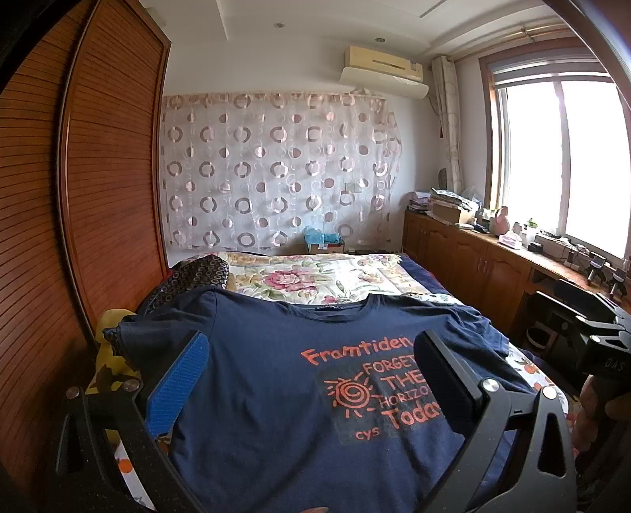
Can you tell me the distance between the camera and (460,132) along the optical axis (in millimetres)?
1777

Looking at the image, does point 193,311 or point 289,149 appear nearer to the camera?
point 193,311

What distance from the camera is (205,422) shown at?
8.57 inches

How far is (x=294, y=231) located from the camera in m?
2.187

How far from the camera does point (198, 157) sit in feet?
5.968

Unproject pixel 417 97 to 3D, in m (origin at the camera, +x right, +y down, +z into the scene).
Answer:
(0.991, -1.542, 1.872)

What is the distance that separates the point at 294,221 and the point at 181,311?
1.857 m

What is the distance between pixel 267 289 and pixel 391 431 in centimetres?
95.0

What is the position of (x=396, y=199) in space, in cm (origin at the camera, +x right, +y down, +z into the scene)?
(78.0, -55.5, 224.9)

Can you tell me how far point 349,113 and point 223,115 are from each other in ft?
3.594

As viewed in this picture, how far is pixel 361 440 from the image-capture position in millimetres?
218

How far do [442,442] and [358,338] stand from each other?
23.7cm

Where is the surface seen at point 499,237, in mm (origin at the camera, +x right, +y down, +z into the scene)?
(1254, -140, 1337)

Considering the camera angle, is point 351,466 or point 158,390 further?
point 351,466

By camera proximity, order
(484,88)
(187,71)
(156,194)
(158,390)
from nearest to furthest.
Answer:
(158,390), (156,194), (484,88), (187,71)

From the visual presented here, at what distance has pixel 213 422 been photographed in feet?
0.725

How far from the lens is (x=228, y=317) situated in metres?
0.372

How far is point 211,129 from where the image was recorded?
1.764 metres

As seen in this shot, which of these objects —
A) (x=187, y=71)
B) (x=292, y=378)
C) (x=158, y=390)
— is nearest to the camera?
(x=158, y=390)

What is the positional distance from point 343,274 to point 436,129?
75.43 inches

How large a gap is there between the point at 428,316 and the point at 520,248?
133.1 centimetres

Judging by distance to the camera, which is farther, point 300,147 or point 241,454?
point 300,147

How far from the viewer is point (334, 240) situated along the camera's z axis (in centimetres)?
212.7
